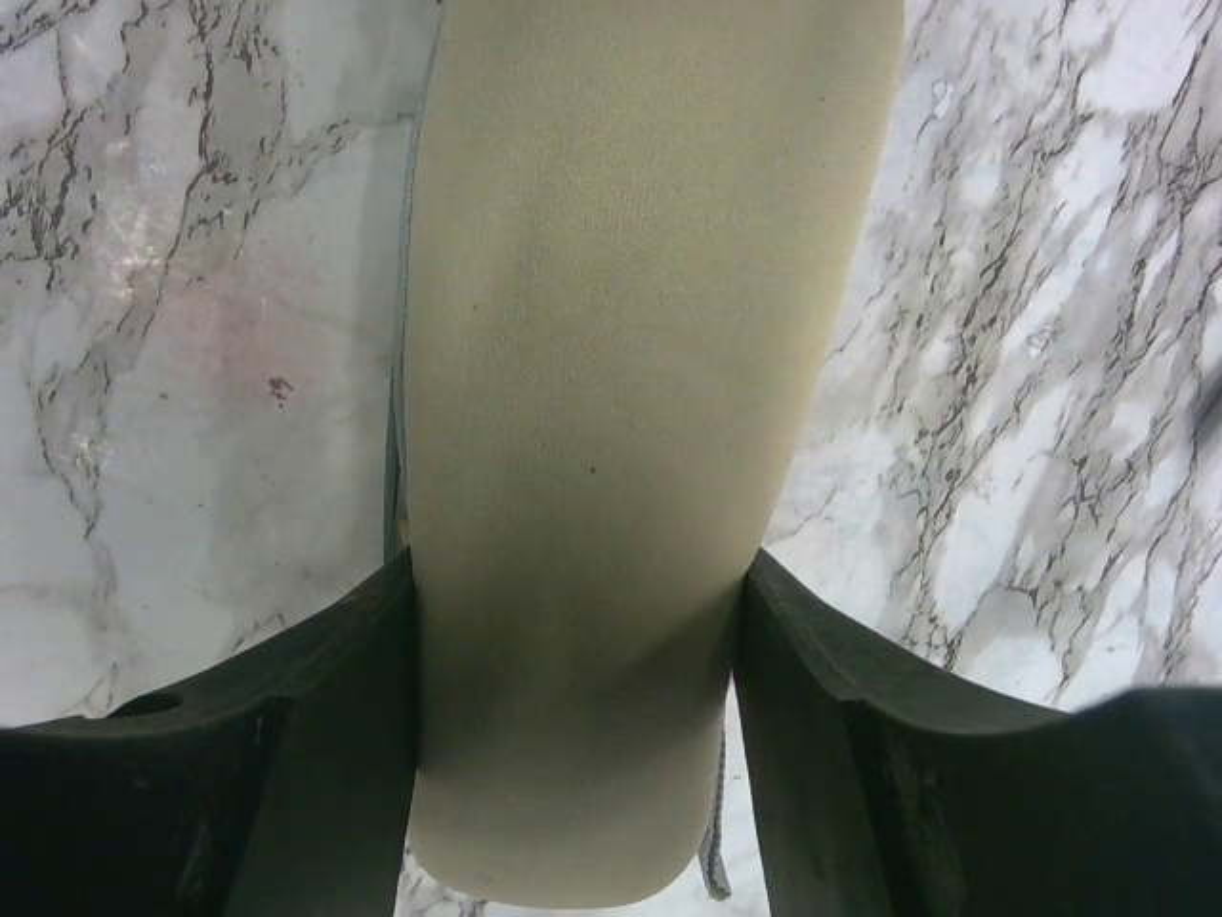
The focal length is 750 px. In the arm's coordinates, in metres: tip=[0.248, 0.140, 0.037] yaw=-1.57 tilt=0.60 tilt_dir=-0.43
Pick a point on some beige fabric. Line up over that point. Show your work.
Beige fabric: pixel (646, 170)
Where the gripper would land: (585, 561)
Error right in the picture ≈ 0.003 m
Error up in the picture ≈ 0.072 m
Picture right, in the arm's axes = (cos(yaw), sin(yaw)) = (cos(-1.57), sin(-1.57)) = (0.001, -1.000)
Picture up, in the arm's axes = (-sin(yaw), cos(yaw)) = (1.000, 0.001)
Move = error right * picture right + error up * picture up = 0.003 * (0.001, -1.000) + 0.072 * (1.000, 0.001) = (0.072, -0.003) m
New position = tip + move = (0.248, 0.140) + (0.072, -0.003) = (0.320, 0.137) m
Distance to move = sqrt(0.072^2 + (-0.003)^2) = 0.072 m
Lined up to begin with (within 0.02 m)? 0.072 >= 0.02, so no
